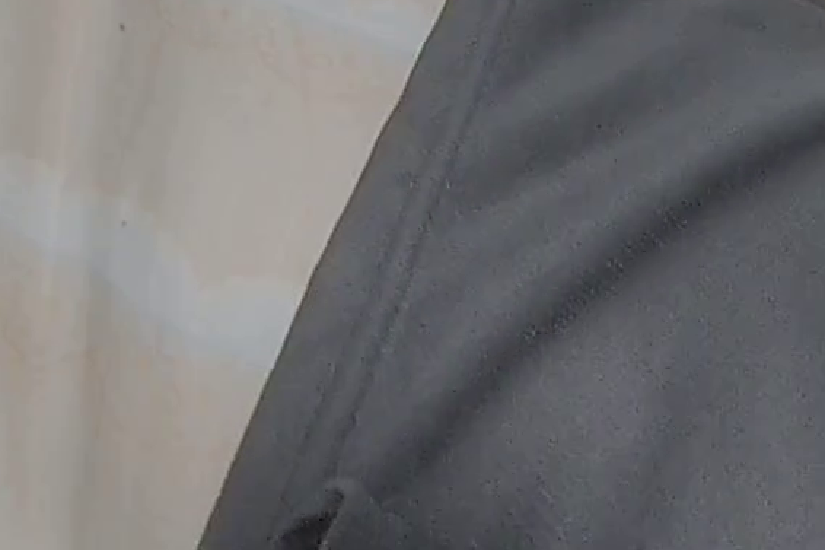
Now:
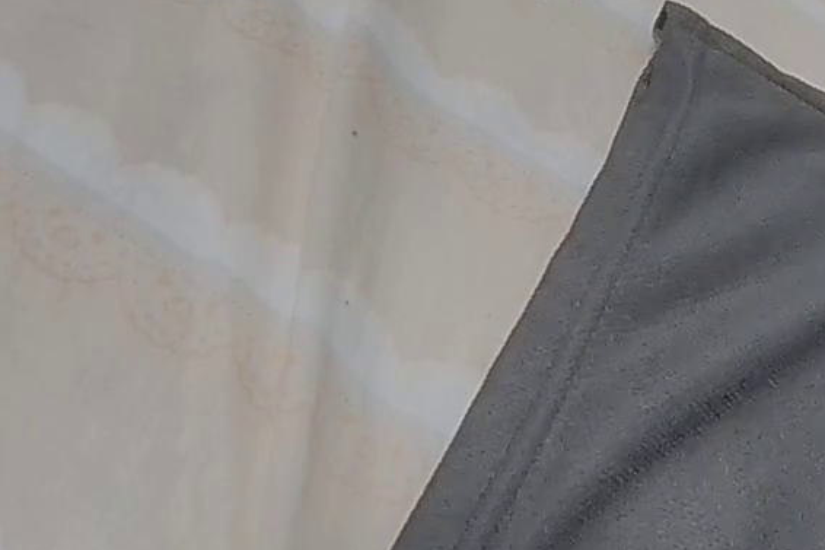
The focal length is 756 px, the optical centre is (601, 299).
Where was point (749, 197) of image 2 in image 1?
[614, 40]
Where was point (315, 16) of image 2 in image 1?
out of view
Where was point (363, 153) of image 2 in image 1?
[139, 49]
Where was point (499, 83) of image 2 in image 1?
out of view
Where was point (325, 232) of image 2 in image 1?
[97, 146]
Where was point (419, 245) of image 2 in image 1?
[213, 144]
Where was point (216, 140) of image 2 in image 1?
out of view
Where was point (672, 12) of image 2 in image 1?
out of view
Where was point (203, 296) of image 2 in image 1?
out of view
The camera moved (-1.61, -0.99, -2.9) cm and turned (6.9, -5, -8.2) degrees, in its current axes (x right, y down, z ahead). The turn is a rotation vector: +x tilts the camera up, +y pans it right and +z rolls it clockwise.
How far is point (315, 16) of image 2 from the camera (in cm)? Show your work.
Match in image 1: out of view, so can't triangulate
Depth by eye: about 18.7 cm
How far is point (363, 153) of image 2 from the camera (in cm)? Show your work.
Match in image 1: (139, 49)
Lens distortion: too large to triangulate
Depth by eye: about 17.2 cm
